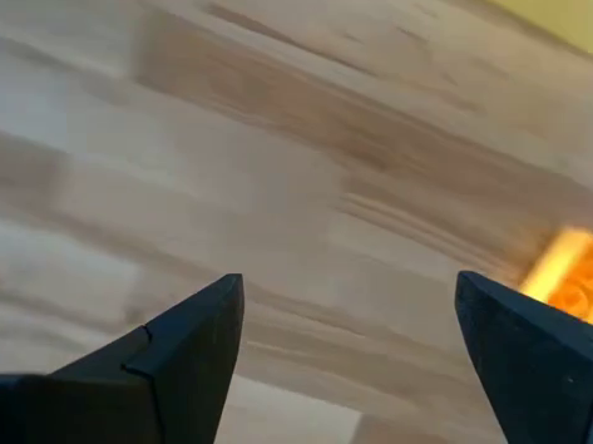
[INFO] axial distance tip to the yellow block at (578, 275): 0.089 m.
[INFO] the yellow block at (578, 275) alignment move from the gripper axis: Right 0.125 m; down 0.044 m.
